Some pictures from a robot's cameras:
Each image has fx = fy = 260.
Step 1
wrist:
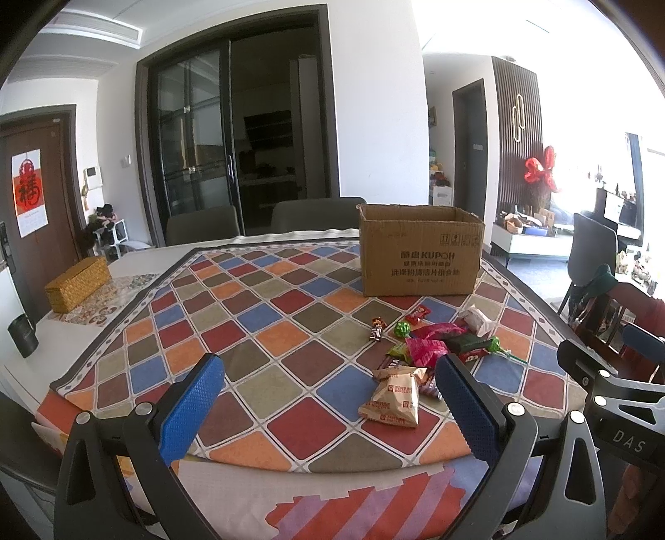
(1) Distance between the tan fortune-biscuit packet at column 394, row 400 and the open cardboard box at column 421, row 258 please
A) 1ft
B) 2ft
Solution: A) 1ft
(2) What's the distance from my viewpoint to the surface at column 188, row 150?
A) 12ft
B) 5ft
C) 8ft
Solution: B) 5ft
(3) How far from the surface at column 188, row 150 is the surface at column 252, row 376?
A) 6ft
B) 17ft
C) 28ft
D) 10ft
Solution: A) 6ft
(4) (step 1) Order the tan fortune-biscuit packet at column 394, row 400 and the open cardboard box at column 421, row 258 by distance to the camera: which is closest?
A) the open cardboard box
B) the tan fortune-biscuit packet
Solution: B) the tan fortune-biscuit packet
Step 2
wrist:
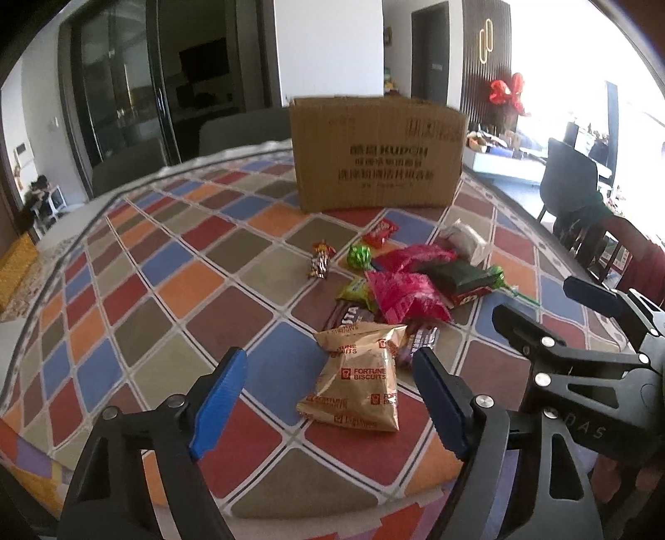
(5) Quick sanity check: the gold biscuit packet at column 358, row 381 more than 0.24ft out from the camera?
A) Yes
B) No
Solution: A) Yes
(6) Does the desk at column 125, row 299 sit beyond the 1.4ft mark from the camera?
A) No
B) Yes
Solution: A) No
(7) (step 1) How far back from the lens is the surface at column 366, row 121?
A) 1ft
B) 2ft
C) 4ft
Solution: C) 4ft
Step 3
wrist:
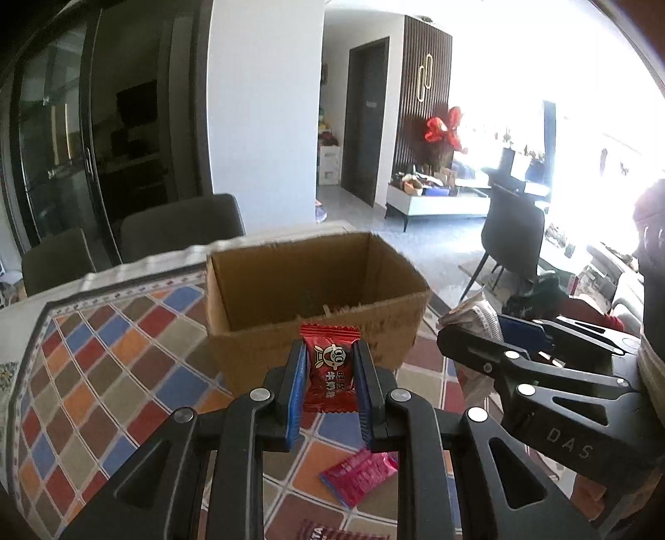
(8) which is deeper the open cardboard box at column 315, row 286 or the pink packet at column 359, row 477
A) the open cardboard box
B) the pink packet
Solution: A) the open cardboard box
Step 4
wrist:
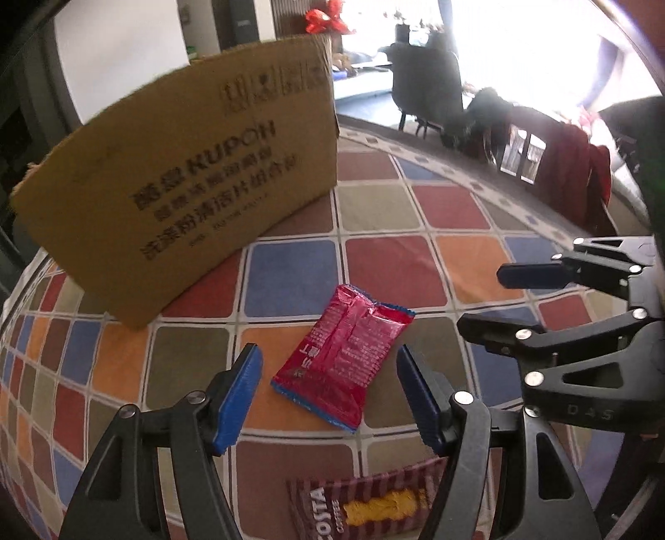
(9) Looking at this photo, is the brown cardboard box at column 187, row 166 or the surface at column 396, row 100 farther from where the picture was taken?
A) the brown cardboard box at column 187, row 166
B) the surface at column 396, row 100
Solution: B) the surface at column 396, row 100
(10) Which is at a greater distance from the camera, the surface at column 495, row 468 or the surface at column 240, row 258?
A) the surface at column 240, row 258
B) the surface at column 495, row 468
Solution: A) the surface at column 240, row 258
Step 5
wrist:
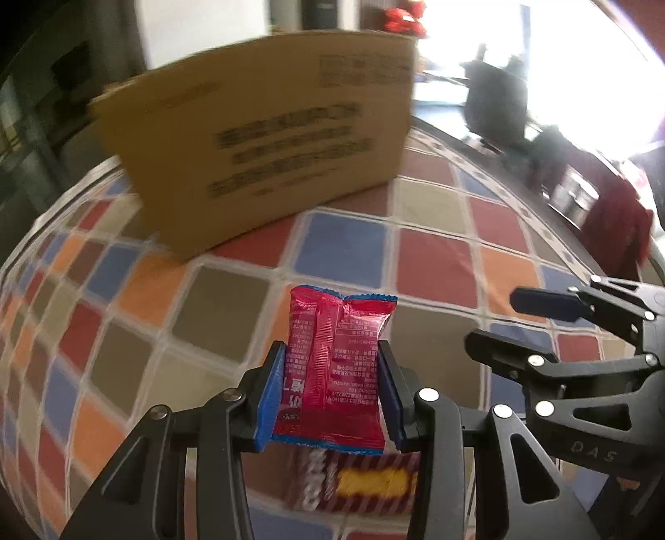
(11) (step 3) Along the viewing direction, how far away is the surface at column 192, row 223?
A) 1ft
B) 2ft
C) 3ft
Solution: B) 2ft
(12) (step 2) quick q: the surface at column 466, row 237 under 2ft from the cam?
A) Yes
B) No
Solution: A) Yes
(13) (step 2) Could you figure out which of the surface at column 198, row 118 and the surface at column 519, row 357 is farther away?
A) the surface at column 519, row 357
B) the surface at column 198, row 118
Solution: B) the surface at column 198, row 118
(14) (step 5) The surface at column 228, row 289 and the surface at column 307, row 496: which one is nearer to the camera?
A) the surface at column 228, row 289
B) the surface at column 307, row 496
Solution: B) the surface at column 307, row 496
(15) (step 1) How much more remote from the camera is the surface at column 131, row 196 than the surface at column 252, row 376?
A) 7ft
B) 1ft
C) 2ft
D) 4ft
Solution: D) 4ft
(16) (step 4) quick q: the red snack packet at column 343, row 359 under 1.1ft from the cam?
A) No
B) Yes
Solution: B) Yes
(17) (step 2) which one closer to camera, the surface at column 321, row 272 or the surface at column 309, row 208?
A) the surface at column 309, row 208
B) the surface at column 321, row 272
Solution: B) the surface at column 321, row 272
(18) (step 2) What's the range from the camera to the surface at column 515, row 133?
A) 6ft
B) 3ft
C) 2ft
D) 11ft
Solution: A) 6ft
